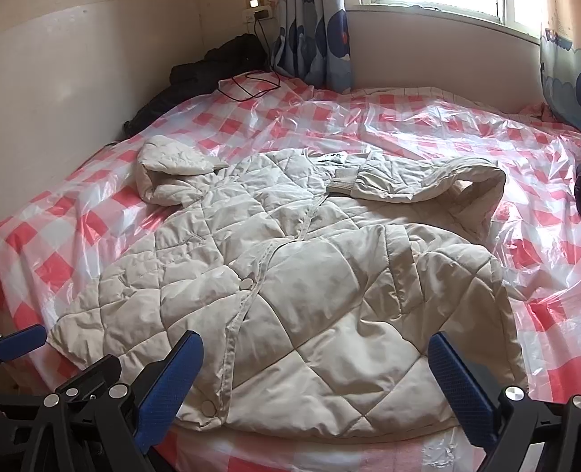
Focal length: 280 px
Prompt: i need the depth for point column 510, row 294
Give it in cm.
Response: Roughly 28.0 centimeters.

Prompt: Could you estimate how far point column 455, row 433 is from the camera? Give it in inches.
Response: Approximately 6.4 inches.

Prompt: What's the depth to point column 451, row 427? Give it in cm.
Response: Roughly 16.8 centimeters.

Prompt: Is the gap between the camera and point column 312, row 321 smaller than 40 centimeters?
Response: Yes.

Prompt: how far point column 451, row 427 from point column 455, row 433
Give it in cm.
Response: About 0.8 centimeters apart.

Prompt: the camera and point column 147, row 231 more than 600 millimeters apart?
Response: No.

